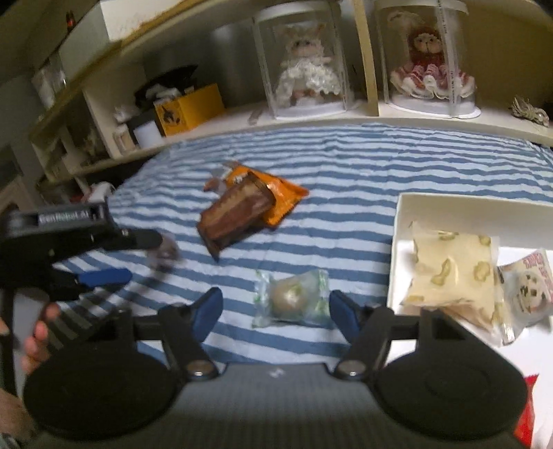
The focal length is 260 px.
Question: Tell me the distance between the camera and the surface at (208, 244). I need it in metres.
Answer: approximately 0.247 m

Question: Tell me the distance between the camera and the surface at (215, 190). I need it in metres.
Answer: approximately 0.311 m

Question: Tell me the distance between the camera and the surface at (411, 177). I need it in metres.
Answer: approximately 0.253 m

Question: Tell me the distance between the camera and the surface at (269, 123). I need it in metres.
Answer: approximately 0.440 m

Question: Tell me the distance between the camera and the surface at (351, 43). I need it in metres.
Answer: approximately 0.389 m

